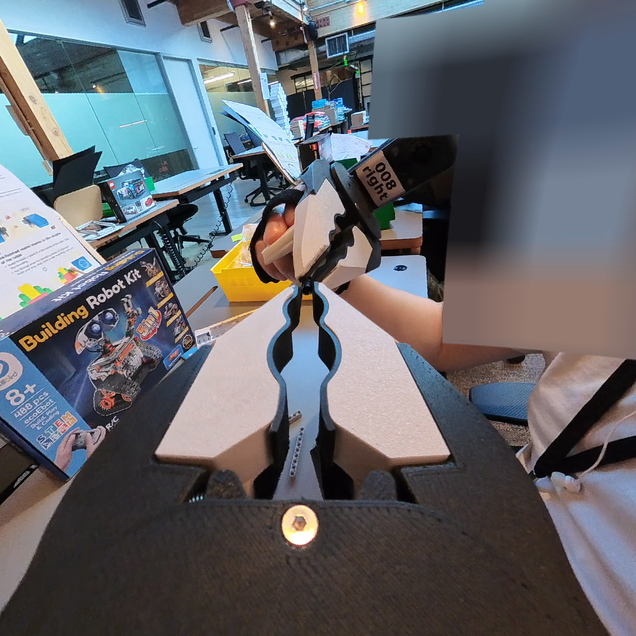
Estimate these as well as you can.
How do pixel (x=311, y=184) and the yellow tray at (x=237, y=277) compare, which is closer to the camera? pixel (x=311, y=184)
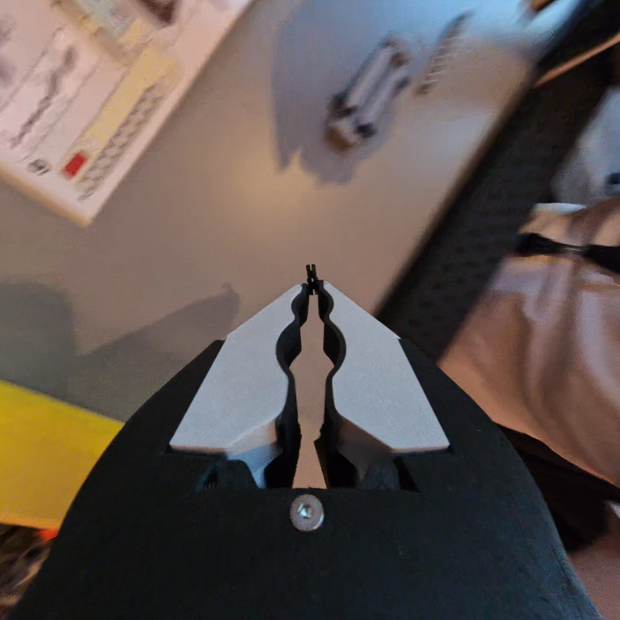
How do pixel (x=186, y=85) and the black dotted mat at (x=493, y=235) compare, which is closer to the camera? pixel (x=186, y=85)
